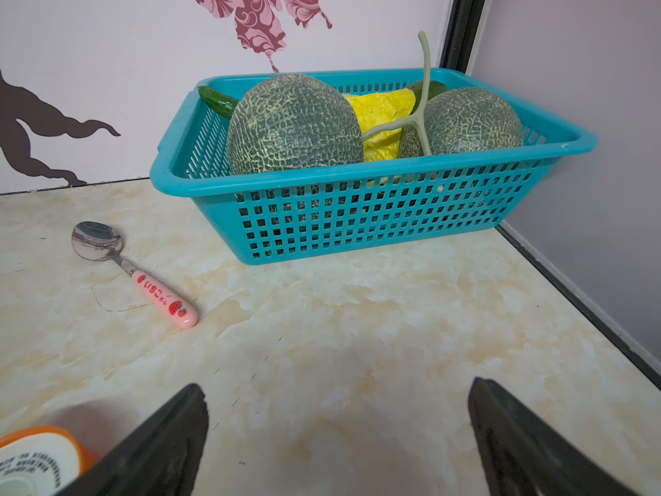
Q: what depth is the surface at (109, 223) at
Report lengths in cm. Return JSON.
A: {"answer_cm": 32.6}
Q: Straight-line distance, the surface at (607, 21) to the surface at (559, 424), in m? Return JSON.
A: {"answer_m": 0.319}
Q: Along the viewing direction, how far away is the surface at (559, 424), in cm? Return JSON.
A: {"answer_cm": 17.3}
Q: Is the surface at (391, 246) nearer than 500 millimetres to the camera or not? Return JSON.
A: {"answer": true}
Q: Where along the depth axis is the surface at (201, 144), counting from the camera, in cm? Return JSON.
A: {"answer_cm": 25.8}
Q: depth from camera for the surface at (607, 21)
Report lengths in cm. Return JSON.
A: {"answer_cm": 23.6}
